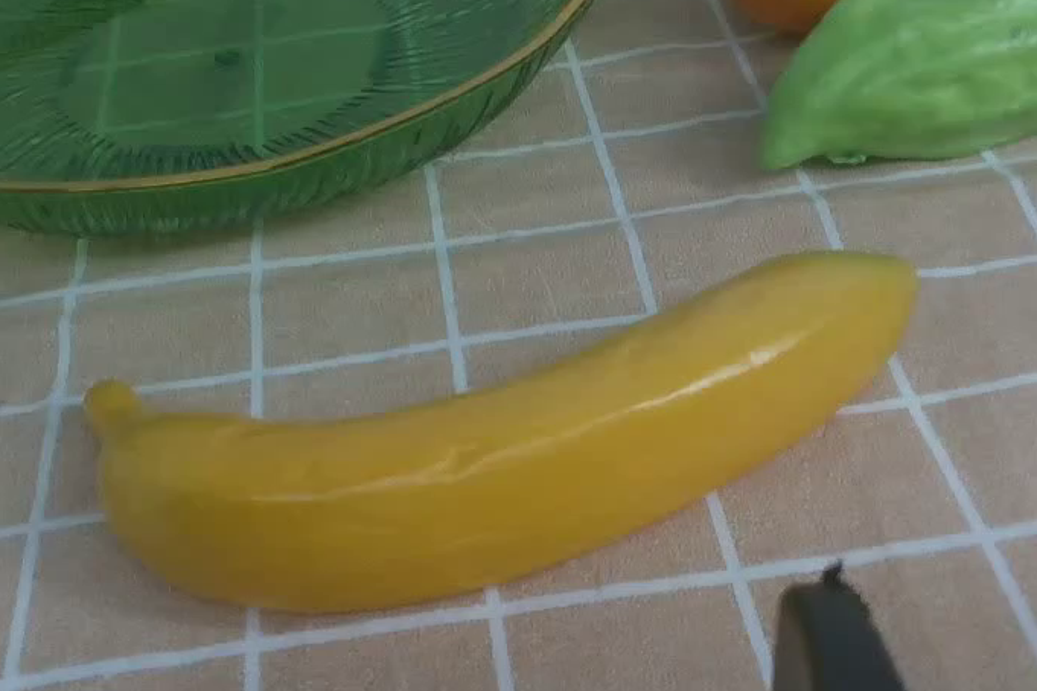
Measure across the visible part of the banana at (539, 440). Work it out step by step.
Actual size ≈ 16.0 cm
Edge pixels: (108, 522), (875, 378)
Apparent size = √((875 − 108)² + (522 − 378)²) = 780 px
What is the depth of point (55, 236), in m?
0.375
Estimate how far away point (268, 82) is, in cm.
42.9
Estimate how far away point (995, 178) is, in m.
0.354
